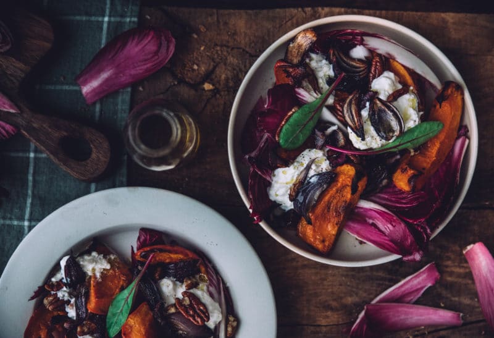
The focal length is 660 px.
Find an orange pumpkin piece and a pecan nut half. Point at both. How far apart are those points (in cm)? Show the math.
Orange pumpkin piece: pixel (436, 144), depth ≈ 59.9 cm
Pecan nut half: pixel (192, 308), depth ≈ 62.1 cm
Difference across the image ≈ 26.9 cm
Depth difference = 62.1 - 59.9 = 2.2 cm
Total distance = √(difference across the image² + depth difference²) = √(26.9² + 2.2²) = 27.0 cm
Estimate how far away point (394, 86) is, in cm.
59.9
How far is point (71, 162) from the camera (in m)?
0.646
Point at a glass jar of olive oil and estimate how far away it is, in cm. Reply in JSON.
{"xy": [161, 135], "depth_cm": 66.4}
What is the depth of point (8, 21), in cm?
64.3
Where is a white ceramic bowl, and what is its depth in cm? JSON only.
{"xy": [267, 80], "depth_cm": 63.9}
